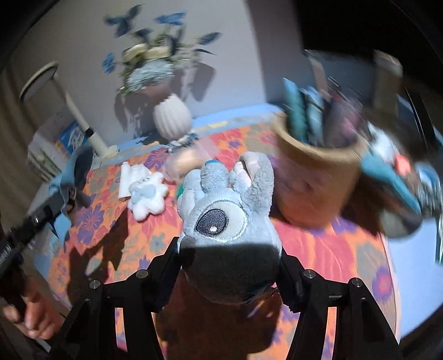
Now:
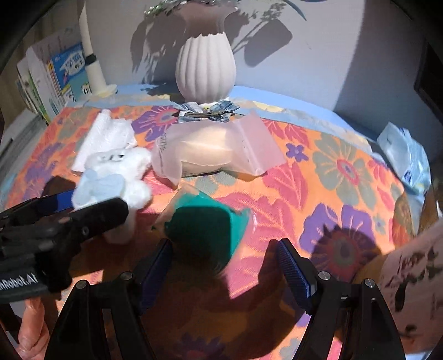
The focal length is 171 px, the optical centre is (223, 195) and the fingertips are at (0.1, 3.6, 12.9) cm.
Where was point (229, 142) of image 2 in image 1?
[196, 155]
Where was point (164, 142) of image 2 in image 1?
[166, 165]
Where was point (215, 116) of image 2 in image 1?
[187, 144]
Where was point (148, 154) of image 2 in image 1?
[161, 173]
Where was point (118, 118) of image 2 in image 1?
[132, 165]
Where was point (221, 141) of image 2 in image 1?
[193, 155]
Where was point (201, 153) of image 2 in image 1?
[185, 164]
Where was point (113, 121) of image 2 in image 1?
[131, 167]
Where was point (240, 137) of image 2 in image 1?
[201, 150]
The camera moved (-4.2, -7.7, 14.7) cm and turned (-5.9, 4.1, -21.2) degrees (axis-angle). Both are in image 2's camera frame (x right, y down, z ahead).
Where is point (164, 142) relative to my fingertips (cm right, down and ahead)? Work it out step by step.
In image 1: (166, 165)
Lens distortion: too large to triangulate
Estimated depth ≈ 13.6 cm
Right of the camera ≈ -5.1 cm
Down from the camera ≈ -4.6 cm
From the fingertips = (right, down, depth) − fingertips = (-5.1, -4.6, 13.6) − (0.1, 3.6, 12.9) = (-5.2, -8.2, 0.7) cm
Would closing now pinch that exact spot? no
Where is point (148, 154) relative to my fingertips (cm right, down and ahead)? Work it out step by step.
In image 1: (161, 173)
Lens distortion: too large to triangulate
Estimated depth ≈ 13.8 cm
Right of the camera ≈ -6.6 cm
Down from the camera ≈ -3.6 cm
From the fingertips = (right, down, depth) − fingertips = (-6.6, -3.6, 13.8) − (0.1, 3.6, 12.9) = (-6.7, -7.2, 0.9) cm
Would closing now pinch that exact spot? no
